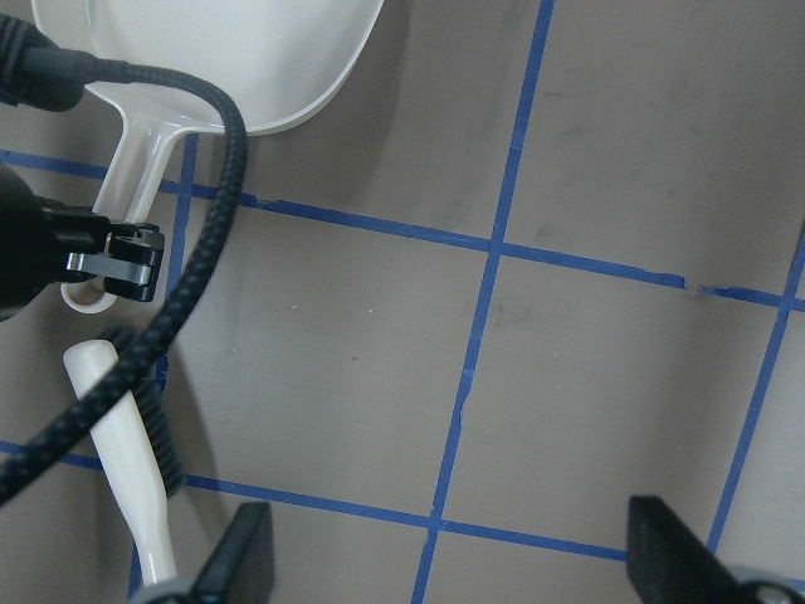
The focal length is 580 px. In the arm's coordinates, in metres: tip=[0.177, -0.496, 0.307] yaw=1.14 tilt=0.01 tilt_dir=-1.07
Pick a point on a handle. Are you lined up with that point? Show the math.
Handle: at (146, 144)
Spot straight below the gripper: (424, 334)
Offset right in the picture ≈ -0.181 m
Offset up in the picture ≈ 0.142 m
Picture right, in the arm's axes = (cos(yaw), sin(yaw)) = (cos(1.14), sin(1.14)) = (0.418, 0.909)
Picture up, in the arm's axes = (-sin(yaw), cos(yaw)) = (-0.909, 0.418)
Move = offset right * picture right + offset up * picture up = -0.181 * (0.418, 0.909) + 0.142 * (-0.909, 0.418) = (-0.205, -0.105) m
Target = tip + move = (0.177, -0.496) + (-0.205, -0.105) = (-0.028, -0.601) m
Distance to move = sqrt((-0.205)^2 + (-0.105)^2) = 0.230 m
Lined up (within 0.02 m)? 0.230 >= 0.02, so no
